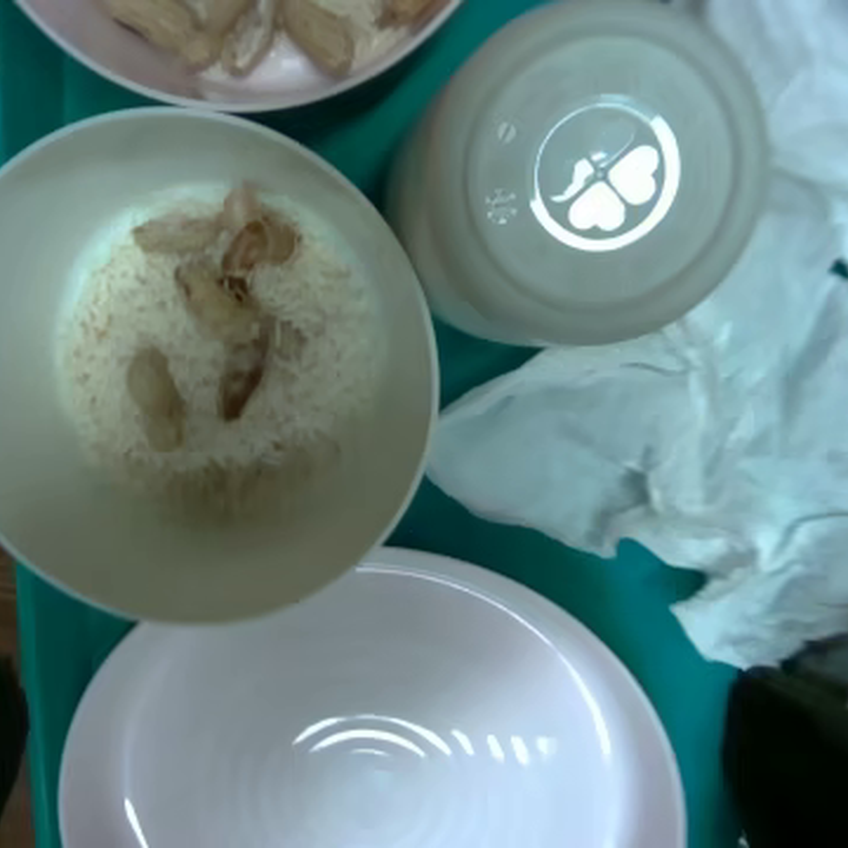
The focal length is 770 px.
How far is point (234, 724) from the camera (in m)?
0.238
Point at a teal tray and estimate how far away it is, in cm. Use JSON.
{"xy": [41, 93], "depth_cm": 20.3}
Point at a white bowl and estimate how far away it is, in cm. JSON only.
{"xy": [156, 568], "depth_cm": 19.9}
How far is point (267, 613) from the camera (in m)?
0.179
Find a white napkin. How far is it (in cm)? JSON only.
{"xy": [696, 439], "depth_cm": 19.7}
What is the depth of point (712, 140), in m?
0.120
